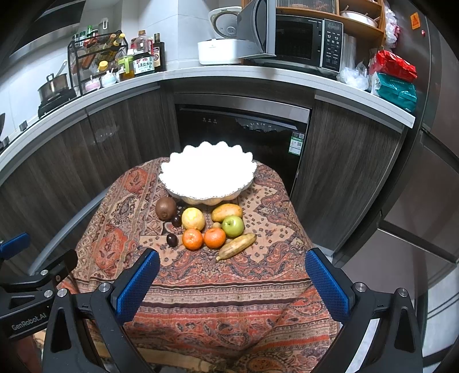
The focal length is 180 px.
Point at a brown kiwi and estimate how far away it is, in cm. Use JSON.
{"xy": [166, 206], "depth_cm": 42.0}
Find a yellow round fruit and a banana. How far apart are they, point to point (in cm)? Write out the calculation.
Yellow round fruit: pixel (193, 219), depth ≈ 38.9 cm
Banana: pixel (228, 250), depth ≈ 35.7 cm
Offset in the image plane ≈ 10.0 cm
Depth offset = 38.9 - 35.7 = 3.2 cm
Total distance = √(offset in the image plane² + depth offset²) = √(10.0² + 3.2²) = 10.5 cm
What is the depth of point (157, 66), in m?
0.691
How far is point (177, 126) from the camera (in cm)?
80.0
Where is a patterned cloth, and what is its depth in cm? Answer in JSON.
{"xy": [251, 311], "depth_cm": 27.7}
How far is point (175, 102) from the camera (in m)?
0.706
